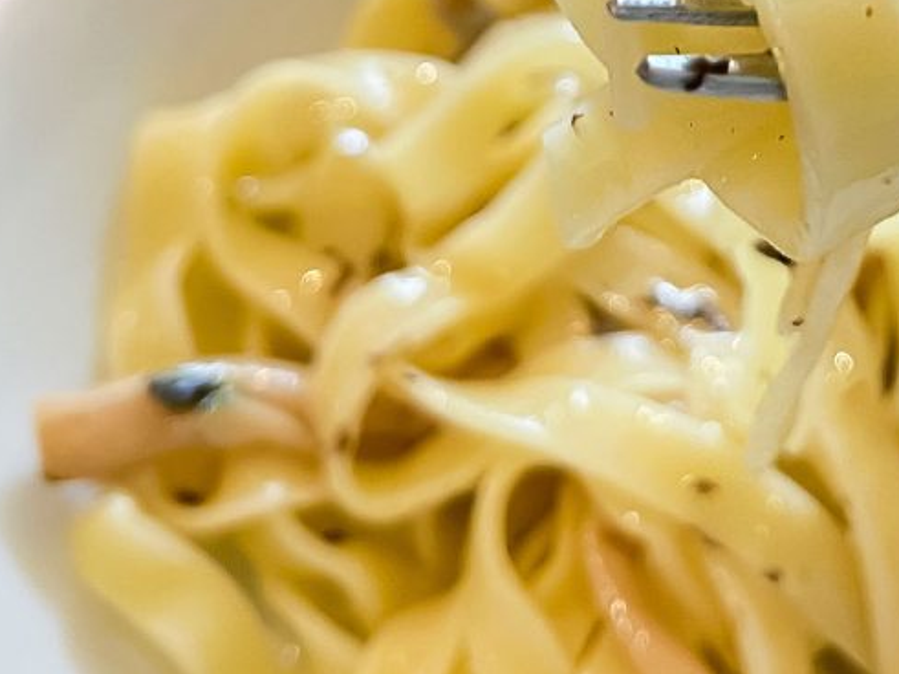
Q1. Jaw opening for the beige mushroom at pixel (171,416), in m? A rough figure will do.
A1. About 0.01m.

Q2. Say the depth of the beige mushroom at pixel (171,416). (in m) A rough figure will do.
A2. About 0.30m.

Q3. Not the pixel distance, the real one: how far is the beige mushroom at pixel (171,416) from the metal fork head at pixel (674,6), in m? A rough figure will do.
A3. About 0.11m.

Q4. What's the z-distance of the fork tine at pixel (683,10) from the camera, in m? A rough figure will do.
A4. About 0.22m.

